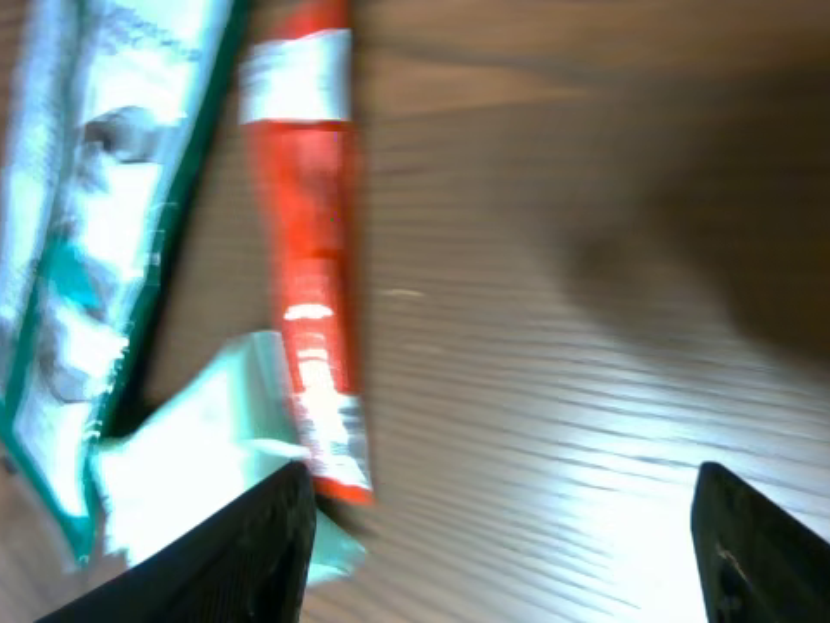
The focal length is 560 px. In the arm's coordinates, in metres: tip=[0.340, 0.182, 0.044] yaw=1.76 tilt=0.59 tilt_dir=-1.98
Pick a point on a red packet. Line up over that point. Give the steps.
Red packet: pixel (298, 122)
Where the gripper would land: (603, 426)
Gap right in the image ≈ -0.089 m
Gap up in the image ≈ 0.081 m
Image right, in the arm's axes = (cos(yaw), sin(yaw)) = (cos(1.76), sin(1.76)) = (-0.188, 0.982)
Image up, in the arm's axes = (-sin(yaw), cos(yaw)) = (-0.982, -0.188)
Move = gap right × image right + gap up × image up = -0.089 × (-0.188, 0.982) + 0.081 × (-0.982, -0.188) = (-0.063, -0.103) m
Goal = tip + move = (0.340, 0.182) + (-0.063, -0.103) = (0.277, 0.079) m
Length of the move = √((-0.063)² + (-0.103)²) = 0.121 m
Already lined up (within 0.02 m)? 0.121 ≥ 0.02, so no
